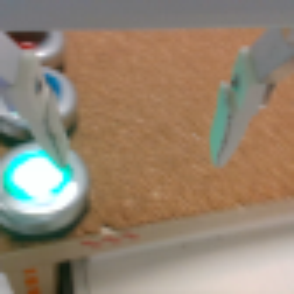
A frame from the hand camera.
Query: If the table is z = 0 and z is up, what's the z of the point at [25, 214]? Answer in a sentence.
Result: It's 3.4 centimetres up.
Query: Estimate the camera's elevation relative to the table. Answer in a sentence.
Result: The camera is at 26.0 centimetres.
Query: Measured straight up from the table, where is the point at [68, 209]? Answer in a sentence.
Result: It's 3.0 centimetres up.
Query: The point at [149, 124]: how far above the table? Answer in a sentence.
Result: It's 0.0 centimetres up.
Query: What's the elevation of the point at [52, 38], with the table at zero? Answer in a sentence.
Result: It's 3.9 centimetres up.
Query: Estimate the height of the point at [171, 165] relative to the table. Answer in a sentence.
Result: It's 0.0 centimetres up.
